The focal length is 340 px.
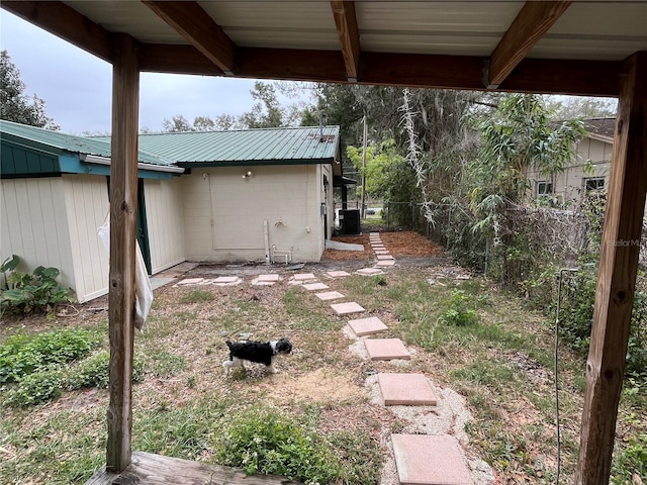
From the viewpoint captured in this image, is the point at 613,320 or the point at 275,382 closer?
the point at 613,320

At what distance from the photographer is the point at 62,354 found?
334 cm

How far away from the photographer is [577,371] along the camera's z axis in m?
3.00

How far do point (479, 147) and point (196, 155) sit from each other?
673cm

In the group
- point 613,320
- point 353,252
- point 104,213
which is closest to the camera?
point 613,320

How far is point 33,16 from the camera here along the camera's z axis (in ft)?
4.46

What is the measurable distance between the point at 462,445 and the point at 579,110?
14.2m

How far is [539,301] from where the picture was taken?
14.8 ft

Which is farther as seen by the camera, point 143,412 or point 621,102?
point 143,412

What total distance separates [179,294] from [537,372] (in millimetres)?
5130

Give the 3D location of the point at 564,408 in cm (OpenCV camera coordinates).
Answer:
(178, 123, 249)

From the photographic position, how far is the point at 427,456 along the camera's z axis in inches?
79.0

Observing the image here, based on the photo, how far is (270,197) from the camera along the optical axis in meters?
8.16

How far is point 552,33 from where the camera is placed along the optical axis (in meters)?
1.42

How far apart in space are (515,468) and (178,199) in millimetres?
8239

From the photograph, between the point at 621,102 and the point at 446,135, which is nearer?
the point at 621,102

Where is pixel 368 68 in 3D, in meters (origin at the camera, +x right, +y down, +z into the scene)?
(0.24, -0.92, 1.78)

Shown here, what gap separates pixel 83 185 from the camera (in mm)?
5332

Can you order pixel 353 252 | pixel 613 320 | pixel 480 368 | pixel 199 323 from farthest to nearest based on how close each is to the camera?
pixel 353 252 > pixel 199 323 > pixel 480 368 > pixel 613 320

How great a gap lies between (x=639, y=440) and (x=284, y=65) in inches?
124

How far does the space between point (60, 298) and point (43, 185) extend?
1688 mm

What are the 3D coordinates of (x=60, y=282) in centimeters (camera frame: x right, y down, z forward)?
(-400, 61, 512)

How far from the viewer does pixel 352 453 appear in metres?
2.06
